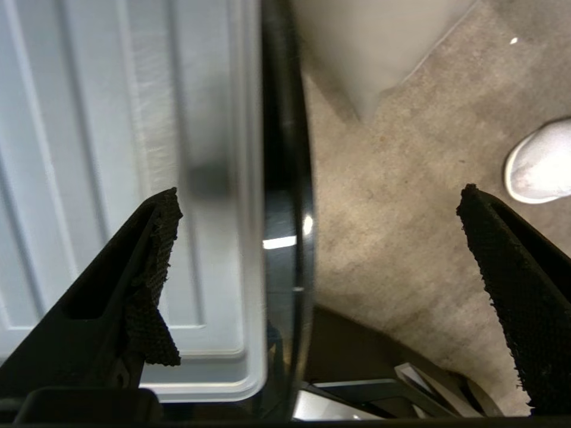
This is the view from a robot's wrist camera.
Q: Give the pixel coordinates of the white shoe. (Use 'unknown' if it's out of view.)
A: (568, 157)
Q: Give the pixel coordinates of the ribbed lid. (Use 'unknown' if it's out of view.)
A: (51, 179)
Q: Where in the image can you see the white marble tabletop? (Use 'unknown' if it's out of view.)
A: unknown
